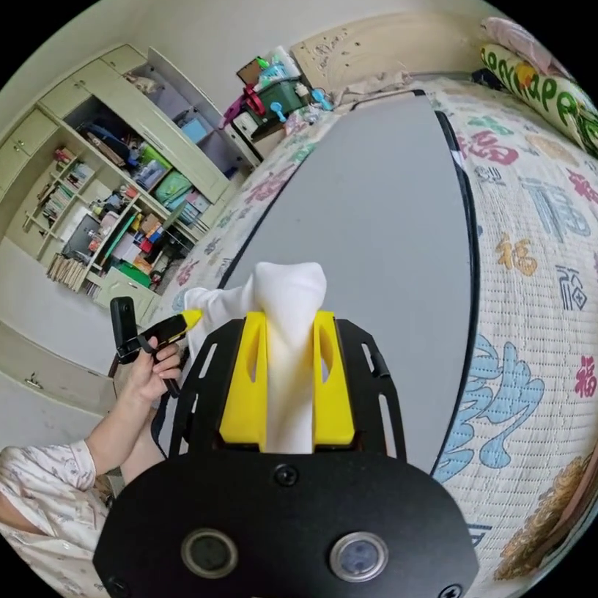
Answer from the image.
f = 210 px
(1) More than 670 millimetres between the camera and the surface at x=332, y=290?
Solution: No.
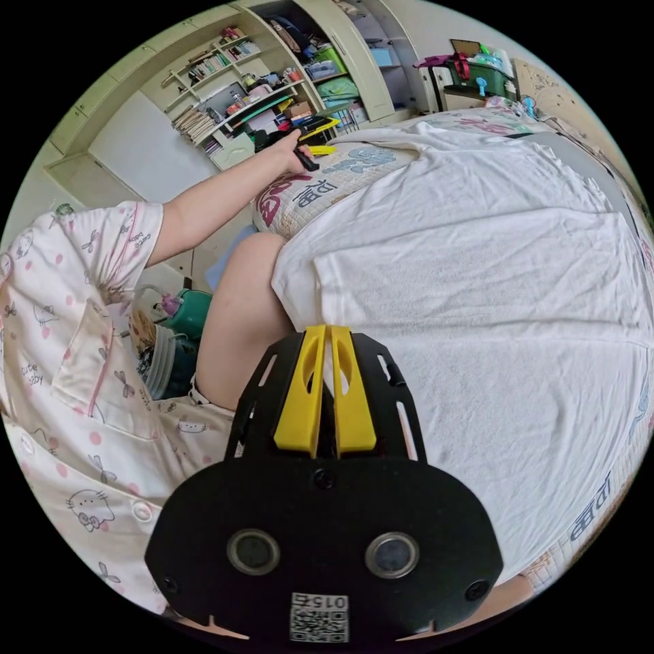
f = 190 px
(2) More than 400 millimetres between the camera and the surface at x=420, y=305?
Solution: No.
